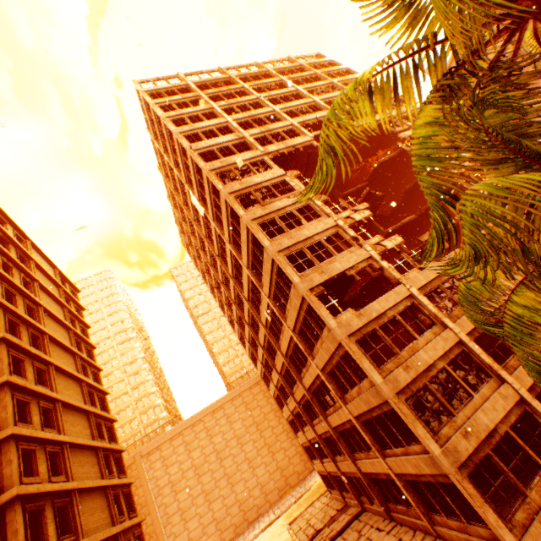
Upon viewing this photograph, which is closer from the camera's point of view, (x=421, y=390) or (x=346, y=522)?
(x=421, y=390)

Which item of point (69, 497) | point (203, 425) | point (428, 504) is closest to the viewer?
point (428, 504)

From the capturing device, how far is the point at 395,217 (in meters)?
31.0

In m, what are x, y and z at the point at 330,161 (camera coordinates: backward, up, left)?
(-5.34, 2.15, -1.18)

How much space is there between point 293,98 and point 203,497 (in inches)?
2281

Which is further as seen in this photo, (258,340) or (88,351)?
(88,351)

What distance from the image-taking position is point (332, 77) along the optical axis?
34.5 m

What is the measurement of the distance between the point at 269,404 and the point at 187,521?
68.0ft

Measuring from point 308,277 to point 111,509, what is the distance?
74.2 ft

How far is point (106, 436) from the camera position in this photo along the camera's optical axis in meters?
24.9

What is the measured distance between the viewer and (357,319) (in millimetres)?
13320

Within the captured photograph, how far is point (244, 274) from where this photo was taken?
2216cm

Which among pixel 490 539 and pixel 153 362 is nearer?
pixel 490 539

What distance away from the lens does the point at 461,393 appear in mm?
15266

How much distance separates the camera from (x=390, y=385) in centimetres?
1158

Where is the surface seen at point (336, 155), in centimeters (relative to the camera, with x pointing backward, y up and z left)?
(-493, 210, -121)

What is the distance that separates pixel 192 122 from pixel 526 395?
3049cm

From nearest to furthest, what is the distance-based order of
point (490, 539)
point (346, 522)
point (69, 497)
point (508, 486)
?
point (490, 539) → point (508, 486) → point (69, 497) → point (346, 522)

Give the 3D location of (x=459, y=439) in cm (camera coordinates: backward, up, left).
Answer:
(-1050, -658, -733)

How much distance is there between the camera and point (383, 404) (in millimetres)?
12172

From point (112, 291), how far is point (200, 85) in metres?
63.8

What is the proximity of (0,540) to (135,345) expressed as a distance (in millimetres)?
58739

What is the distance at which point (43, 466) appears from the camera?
15.5 metres
